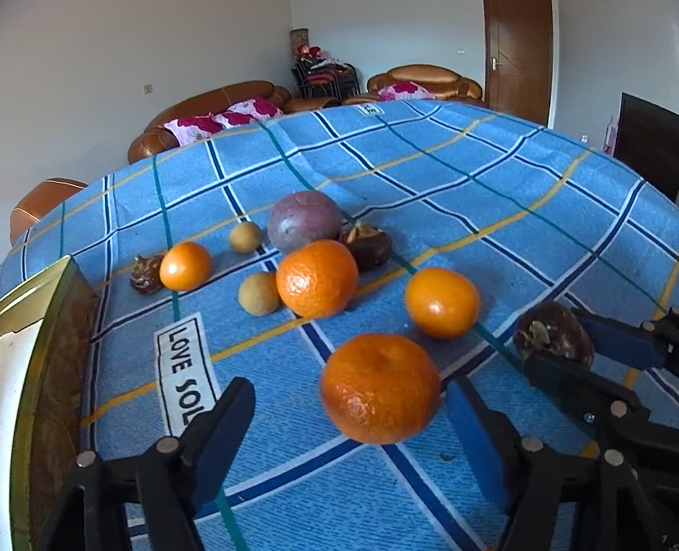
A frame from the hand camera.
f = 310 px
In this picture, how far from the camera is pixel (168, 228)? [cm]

~29.2 centimeters

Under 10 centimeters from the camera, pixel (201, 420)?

Yes

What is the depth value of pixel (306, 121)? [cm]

~38.9 centimeters

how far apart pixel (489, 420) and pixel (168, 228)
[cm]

~32.8 centimeters

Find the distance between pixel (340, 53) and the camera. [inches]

~134.4 inches

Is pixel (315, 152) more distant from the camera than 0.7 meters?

No

